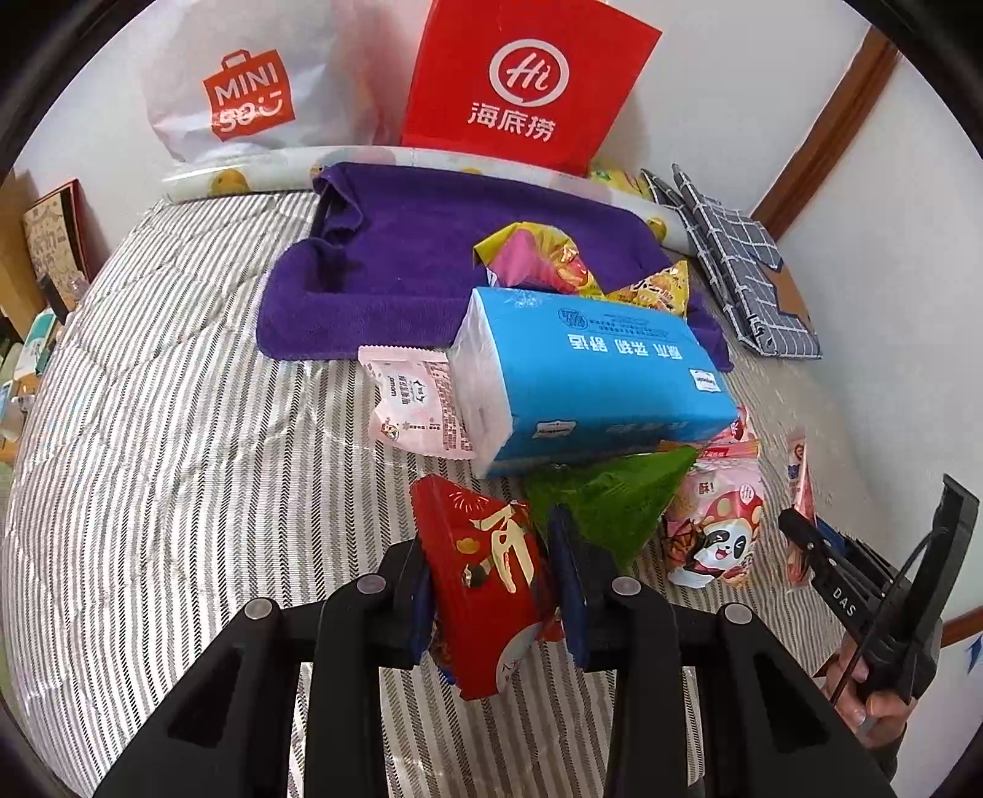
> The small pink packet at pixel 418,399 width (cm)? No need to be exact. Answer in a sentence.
From the image, the width of the small pink packet at pixel 418,399 is estimated at 4 cm.
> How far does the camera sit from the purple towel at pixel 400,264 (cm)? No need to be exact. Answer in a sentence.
Measured from the camera, the purple towel at pixel 400,264 is 26 cm away.
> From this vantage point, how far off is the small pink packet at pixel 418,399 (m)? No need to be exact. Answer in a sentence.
Relative to the camera, the small pink packet at pixel 418,399 sits at a depth of 0.18 m.
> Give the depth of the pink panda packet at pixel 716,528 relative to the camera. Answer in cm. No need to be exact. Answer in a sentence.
The depth of the pink panda packet at pixel 716,528 is 16 cm.
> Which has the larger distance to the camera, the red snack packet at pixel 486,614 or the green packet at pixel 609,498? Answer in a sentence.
Comparing the red snack packet at pixel 486,614 with the green packet at pixel 609,498, the object at greater depth is the green packet.
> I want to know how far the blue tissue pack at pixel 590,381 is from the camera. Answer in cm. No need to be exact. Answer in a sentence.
The camera is separated from the blue tissue pack at pixel 590,381 by 17 cm.
